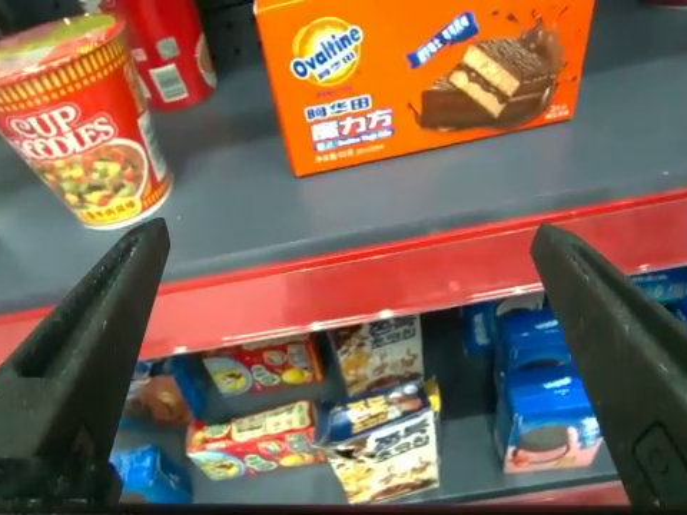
1. What's the distance from my viewpoint to the orange box at pixel (x=420, y=79)?
Roughly 0.270 m.
2. how far the surface at (x=557, y=80) from the orange box at pixel (x=420, y=79)
They're about 0.082 m apart.
3. Looking at this photo, what's the depth of the surface at (x=294, y=278)?
0.250 m, roughly.
4. Which is the more faraway one, the surface at (x=491, y=138) or the surface at (x=135, y=96)?
It would be the surface at (x=491, y=138).
5. need distance the surface at (x=193, y=235) to the surface at (x=387, y=46)
roughly 0.151 m
